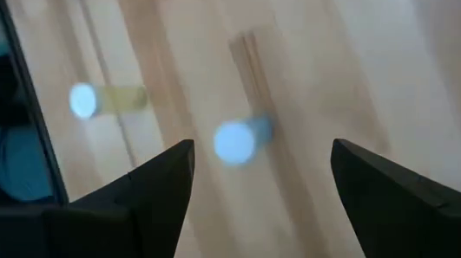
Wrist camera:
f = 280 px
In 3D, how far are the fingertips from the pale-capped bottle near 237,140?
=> 55 millimeters
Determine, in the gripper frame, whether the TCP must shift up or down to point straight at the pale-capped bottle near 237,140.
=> down
